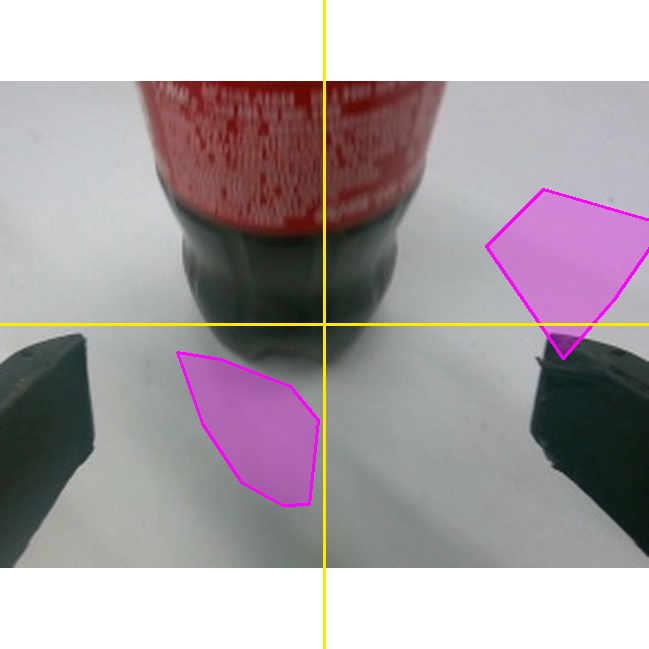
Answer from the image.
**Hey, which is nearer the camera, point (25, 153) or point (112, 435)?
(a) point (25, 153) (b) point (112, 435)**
(b) point (112, 435)

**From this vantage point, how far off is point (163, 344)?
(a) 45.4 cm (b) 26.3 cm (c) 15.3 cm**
(c) 15.3 cm

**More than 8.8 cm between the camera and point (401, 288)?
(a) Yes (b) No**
(a) Yes

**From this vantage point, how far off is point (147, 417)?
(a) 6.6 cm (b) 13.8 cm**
(b) 13.8 cm

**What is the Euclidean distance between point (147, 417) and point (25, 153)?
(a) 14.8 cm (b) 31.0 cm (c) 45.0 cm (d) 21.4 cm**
(a) 14.8 cm

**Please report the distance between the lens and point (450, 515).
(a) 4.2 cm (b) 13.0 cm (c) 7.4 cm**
(b) 13.0 cm

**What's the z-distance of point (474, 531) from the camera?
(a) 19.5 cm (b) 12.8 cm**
(b) 12.8 cm

